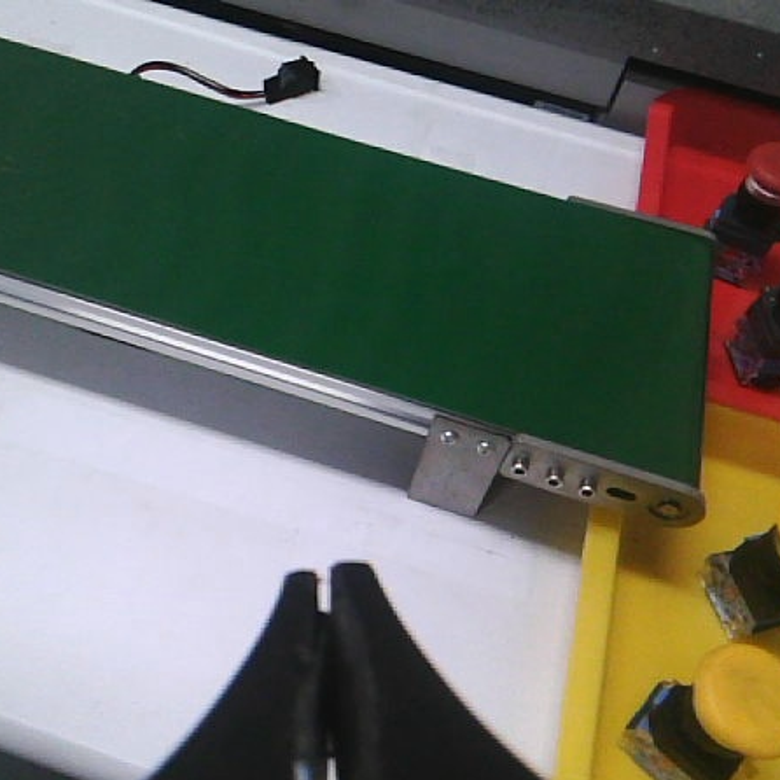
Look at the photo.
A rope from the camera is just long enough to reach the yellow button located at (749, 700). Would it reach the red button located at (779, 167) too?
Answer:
No.
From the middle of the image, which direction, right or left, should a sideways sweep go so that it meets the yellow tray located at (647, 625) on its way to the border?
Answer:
Right.
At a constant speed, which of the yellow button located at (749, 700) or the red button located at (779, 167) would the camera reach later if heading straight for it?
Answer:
The red button.
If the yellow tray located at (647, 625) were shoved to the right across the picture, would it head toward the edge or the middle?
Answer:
The edge.
